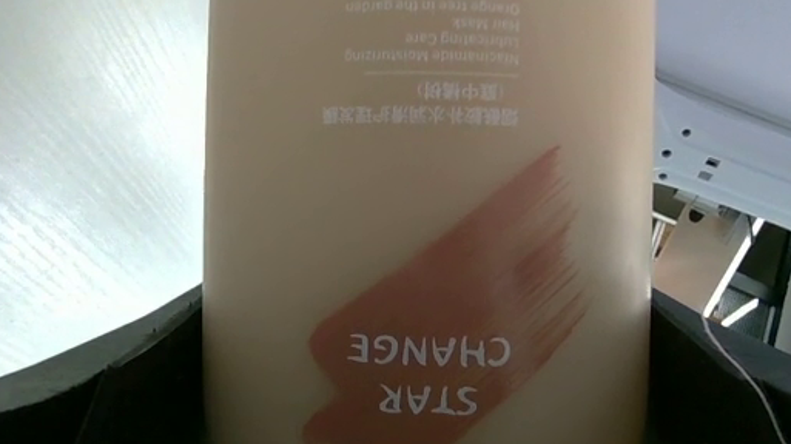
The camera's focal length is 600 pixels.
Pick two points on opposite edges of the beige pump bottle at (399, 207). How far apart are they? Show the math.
Actual size ≈ 7.7 cm
Edges: (207, 204), (649, 211)
Size in the image = √((649 - 207)² + (211 - 204)²) = 442 px
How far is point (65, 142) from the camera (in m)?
0.18
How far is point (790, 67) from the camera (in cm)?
69.1
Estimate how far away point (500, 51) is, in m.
0.09
